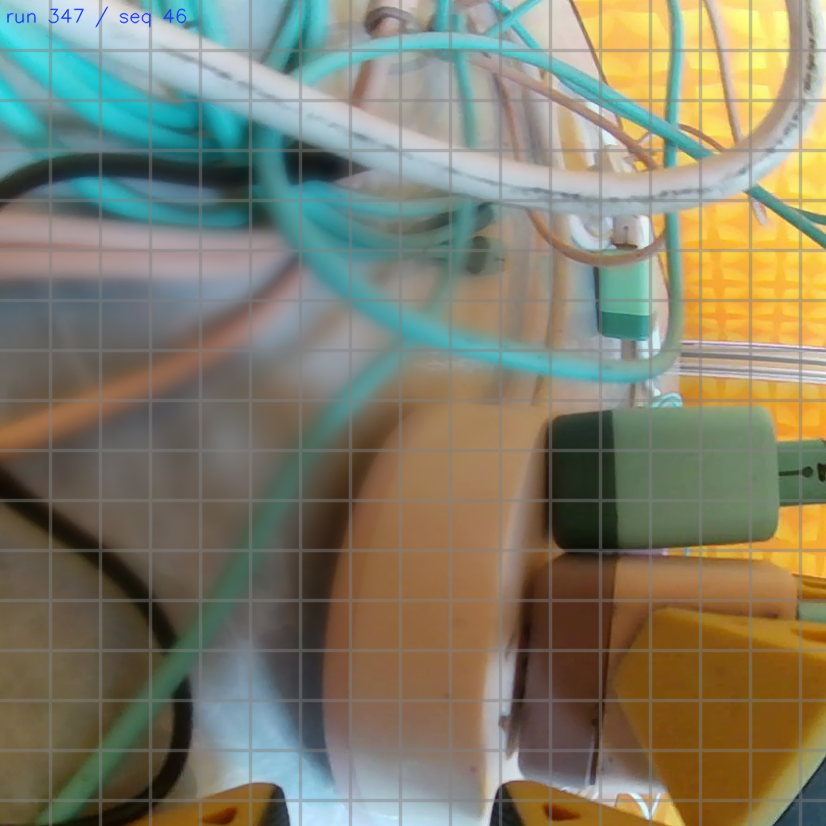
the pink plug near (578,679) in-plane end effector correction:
40 millimetres to the right, 11 millimetres up.
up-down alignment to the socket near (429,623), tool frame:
23 millimetres up.
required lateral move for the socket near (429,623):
Right.
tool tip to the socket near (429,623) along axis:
11 millimetres.
